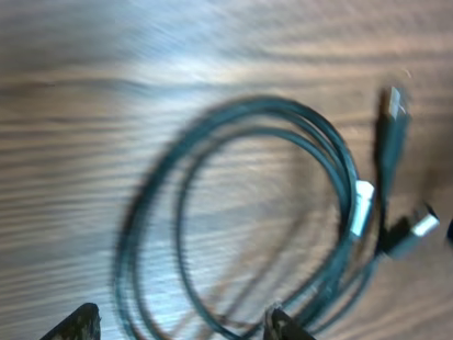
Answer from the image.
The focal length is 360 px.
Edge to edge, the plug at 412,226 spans 1.6 centimetres.
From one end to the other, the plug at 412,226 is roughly 3.6 centimetres.
